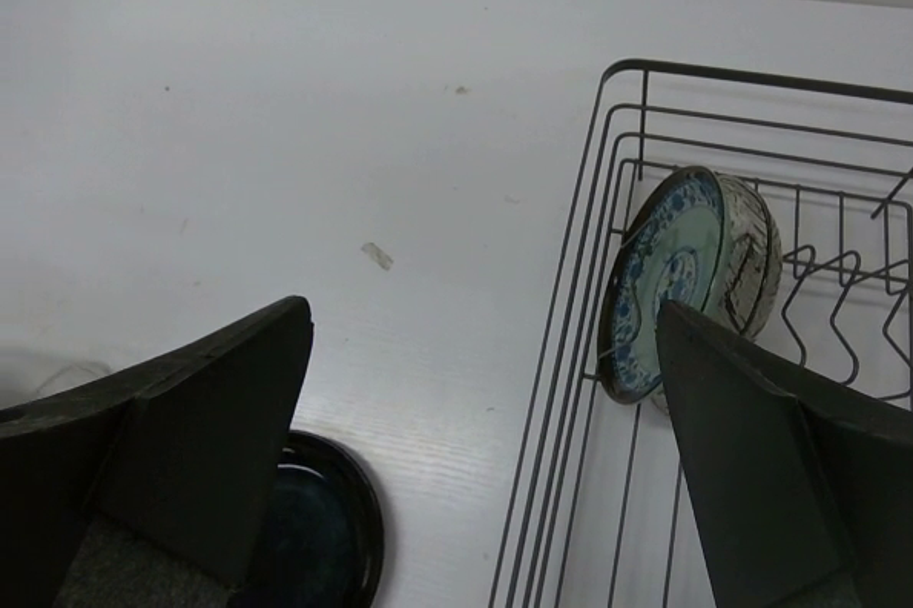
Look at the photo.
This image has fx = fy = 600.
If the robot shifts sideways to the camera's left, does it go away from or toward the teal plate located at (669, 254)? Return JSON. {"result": "away from"}
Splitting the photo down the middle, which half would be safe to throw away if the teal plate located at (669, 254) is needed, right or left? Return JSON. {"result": "left"}
